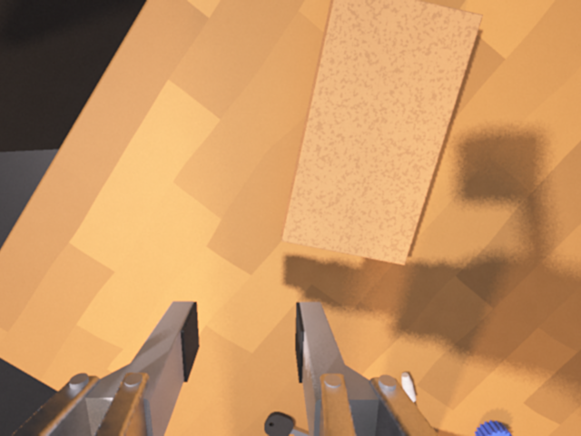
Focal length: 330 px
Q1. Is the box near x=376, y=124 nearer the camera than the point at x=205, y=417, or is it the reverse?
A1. The box near x=376, y=124.

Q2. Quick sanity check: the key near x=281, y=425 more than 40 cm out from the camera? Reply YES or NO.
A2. NO.

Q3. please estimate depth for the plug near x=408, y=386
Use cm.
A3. Around 24.6 cm.

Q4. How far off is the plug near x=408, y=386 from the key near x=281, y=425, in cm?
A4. Around 10.0 cm.

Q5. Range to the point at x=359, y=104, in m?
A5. Around 0.184 m.

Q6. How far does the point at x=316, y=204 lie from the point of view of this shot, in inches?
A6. Around 7.7 in.

